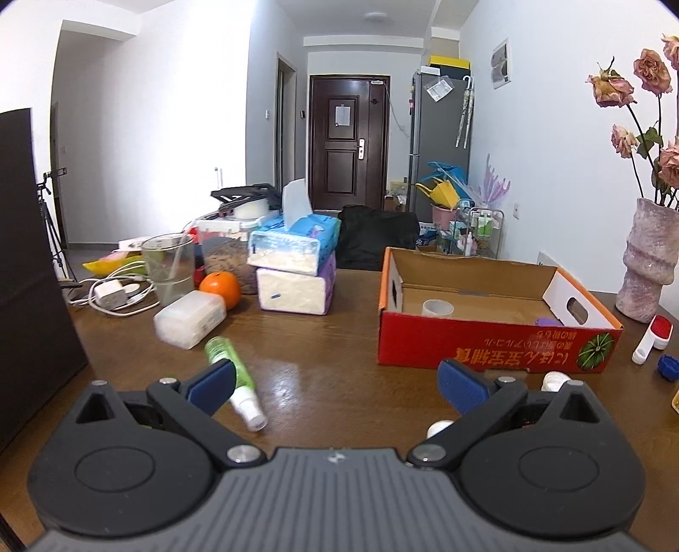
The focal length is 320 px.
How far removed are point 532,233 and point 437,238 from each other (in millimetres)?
1151

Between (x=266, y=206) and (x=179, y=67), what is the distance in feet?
9.24

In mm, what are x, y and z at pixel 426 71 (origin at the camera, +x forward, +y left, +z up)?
(2374, -814, 1943)

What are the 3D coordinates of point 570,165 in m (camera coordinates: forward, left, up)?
(1.045, -1.015, 0.514)

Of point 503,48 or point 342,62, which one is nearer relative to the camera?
point 503,48

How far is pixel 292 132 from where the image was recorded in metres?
3.70

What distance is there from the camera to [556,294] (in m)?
0.46

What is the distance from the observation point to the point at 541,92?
46.77 inches

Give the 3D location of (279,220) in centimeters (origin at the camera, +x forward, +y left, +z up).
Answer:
(46.7, 8.9, 9.4)

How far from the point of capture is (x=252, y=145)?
8.418 feet

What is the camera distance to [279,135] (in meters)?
3.41

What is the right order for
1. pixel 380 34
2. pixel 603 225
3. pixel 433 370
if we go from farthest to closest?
1. pixel 380 34
2. pixel 603 225
3. pixel 433 370

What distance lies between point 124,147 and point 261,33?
69.87 inches

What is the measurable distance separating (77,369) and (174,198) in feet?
9.27

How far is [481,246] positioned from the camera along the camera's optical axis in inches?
74.77

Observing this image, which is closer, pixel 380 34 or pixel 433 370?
pixel 433 370

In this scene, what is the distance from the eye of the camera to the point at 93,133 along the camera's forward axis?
96.78 inches

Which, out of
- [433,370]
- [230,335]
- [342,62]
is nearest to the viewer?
[433,370]

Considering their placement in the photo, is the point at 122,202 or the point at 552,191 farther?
the point at 122,202

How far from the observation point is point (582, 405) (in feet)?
0.23

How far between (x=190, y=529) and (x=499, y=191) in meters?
2.31

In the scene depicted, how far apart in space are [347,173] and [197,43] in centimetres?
287.6

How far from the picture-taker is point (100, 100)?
2305mm
